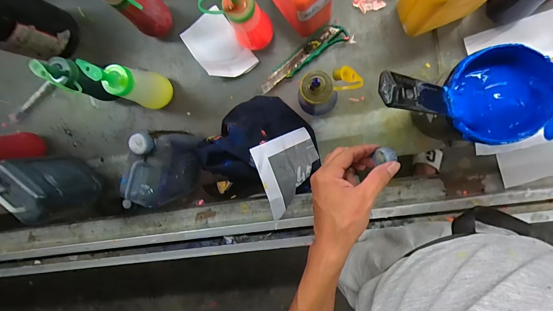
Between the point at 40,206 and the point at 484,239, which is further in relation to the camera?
the point at 40,206

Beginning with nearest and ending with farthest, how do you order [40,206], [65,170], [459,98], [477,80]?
[459,98] → [477,80] → [40,206] → [65,170]

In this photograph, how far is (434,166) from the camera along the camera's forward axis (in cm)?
113.3

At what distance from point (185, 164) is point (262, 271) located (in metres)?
1.090

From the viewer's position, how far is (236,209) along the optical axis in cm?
53.6

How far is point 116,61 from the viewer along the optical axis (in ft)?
1.764

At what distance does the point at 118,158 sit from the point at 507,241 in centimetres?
62.2

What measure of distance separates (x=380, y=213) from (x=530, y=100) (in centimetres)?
24.4

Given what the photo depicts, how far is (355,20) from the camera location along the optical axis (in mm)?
482

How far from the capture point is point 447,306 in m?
0.273

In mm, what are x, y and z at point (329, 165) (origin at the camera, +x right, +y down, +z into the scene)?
(62, 12, 337)

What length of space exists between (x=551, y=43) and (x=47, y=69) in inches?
29.07

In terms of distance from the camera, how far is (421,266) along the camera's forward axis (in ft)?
1.064

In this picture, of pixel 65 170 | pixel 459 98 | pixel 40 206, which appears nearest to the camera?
pixel 459 98

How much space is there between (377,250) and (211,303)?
123.2cm

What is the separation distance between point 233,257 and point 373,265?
1114 mm

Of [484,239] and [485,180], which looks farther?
[485,180]

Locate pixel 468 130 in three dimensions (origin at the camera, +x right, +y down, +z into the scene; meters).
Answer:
(0.216, -0.028, 0.323)

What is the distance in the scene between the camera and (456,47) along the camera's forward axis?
1.504 ft

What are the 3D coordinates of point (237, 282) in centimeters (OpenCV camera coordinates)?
(-19.1, 61.8, 139.2)

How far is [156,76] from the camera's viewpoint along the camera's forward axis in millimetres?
502

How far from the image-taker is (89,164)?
1.841 feet

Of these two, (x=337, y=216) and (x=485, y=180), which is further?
(x=485, y=180)
